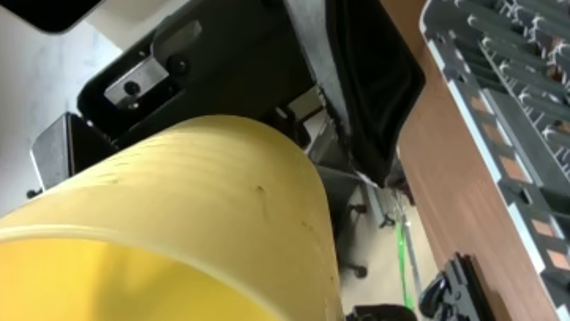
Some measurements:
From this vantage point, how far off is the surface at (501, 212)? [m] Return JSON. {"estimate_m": 0.549}
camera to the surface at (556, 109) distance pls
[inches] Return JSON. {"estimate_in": 16.8}
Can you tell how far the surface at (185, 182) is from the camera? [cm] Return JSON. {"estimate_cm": 9.1}
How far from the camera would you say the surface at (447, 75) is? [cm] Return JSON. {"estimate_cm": 54.8}
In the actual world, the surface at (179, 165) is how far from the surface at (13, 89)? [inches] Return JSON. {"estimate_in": 113.9}
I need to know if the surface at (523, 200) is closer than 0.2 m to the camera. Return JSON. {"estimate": false}
